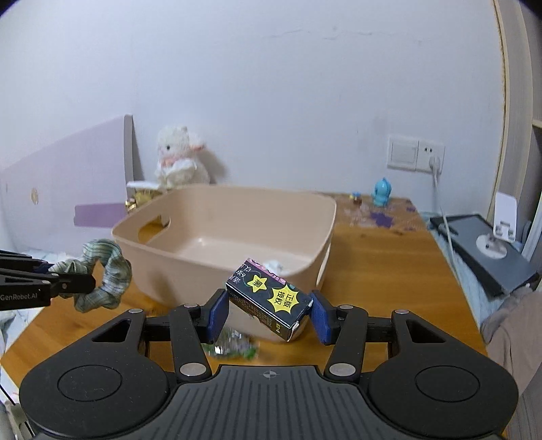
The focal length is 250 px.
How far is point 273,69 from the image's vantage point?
558mm

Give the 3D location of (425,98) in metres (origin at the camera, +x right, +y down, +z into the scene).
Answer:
(0.413, -0.371, 0.503)

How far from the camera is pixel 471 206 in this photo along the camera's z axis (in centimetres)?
61.3

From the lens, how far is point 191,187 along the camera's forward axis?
0.453m

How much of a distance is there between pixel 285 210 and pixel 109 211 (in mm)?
703

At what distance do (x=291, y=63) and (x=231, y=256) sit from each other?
20.06 inches

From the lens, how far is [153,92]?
2.092 feet

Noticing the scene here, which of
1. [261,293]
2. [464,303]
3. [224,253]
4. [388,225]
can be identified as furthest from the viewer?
[388,225]

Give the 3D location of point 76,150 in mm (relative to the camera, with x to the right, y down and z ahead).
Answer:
(-749, -338, 726)

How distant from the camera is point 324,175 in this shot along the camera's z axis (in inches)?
26.99

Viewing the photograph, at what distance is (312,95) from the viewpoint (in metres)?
0.576

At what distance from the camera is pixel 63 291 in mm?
155

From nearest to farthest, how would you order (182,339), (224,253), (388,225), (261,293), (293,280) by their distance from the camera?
1. (182,339)
2. (261,293)
3. (293,280)
4. (224,253)
5. (388,225)

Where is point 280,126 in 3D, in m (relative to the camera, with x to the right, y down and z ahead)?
(0.028, -0.303, 0.638)

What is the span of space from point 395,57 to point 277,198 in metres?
0.511

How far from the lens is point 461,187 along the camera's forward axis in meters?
0.595

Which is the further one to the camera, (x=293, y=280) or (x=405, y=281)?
(x=405, y=281)

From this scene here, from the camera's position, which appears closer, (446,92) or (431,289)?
(431,289)

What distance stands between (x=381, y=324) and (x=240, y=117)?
681mm

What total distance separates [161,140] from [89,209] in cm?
46.4

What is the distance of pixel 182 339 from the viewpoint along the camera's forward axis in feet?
0.236

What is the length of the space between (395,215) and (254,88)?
19.36 inches

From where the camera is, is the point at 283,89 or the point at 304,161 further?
the point at 304,161
